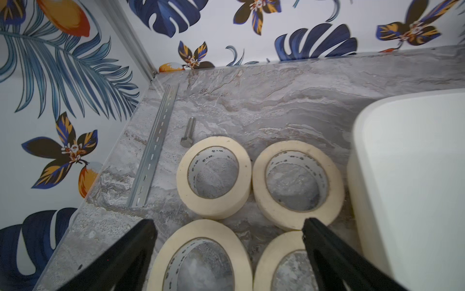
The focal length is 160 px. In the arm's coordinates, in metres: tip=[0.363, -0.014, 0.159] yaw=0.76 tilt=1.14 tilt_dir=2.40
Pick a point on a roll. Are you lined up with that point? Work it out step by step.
Roll: at (291, 152)
Going straight down, the gripper lands at: (243, 250)
Offset right in the image: about 0.077 m
Offset up in the image: about 0.113 m
Image right, in the arm's axes = (cos(yaw), sin(yaw)) = (cos(0.76), sin(0.76)) = (0.725, 0.689)
Image up, in the arm's axes = (-sin(yaw), cos(yaw)) = (-0.689, 0.725)
Move = offset right * image right + offset up * image up = 0.077 * (0.725, 0.689) + 0.113 * (-0.689, 0.725) = (-0.022, 0.135) m
Target = tip + move = (0.363, -0.014) + (-0.022, 0.135) = (0.341, 0.121) m
Length of the move = sqrt((-0.022)^2 + 0.135^2) = 0.137 m
Lined up (within 0.02 m)? 0.137 >= 0.02, so no
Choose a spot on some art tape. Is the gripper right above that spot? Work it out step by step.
Art tape: at (212, 148)
Going straight down, the gripper lands at: (243, 250)
Offset right in the image: about -0.044 m
Offset up in the image: about 0.135 m
Image right, in the arm's axes = (cos(yaw), sin(yaw)) = (cos(0.76), sin(0.76)) = (0.725, 0.689)
Image up, in the arm's axes = (-sin(yaw), cos(yaw)) = (-0.689, 0.725)
Move = offset right * image right + offset up * image up = -0.044 * (0.725, 0.689) + 0.135 * (-0.689, 0.725) = (-0.125, 0.068) m
Target = tip + move = (0.363, -0.014) + (-0.125, 0.068) = (0.238, 0.054) m
Length of the move = sqrt((-0.125)^2 + 0.068^2) = 0.142 m
Lined up (within 0.02 m)? 0.142 >= 0.02, so no
